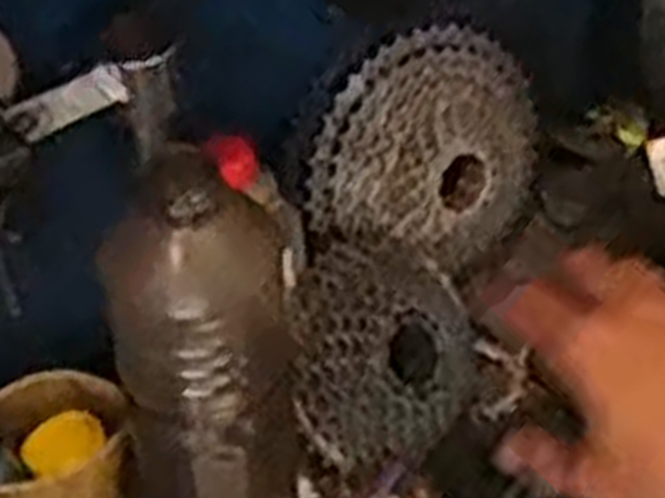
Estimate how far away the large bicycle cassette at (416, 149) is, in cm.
76.0
